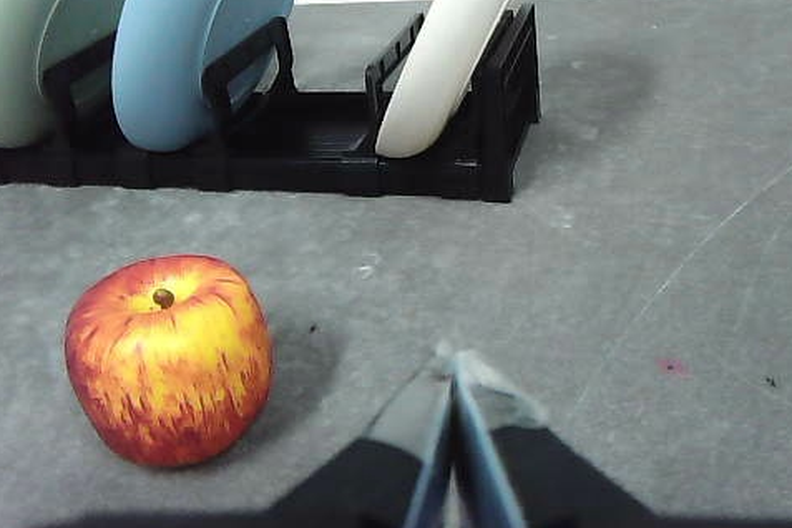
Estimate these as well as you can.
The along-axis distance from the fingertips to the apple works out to 11 centimetres.
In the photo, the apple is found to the left of the gripper.
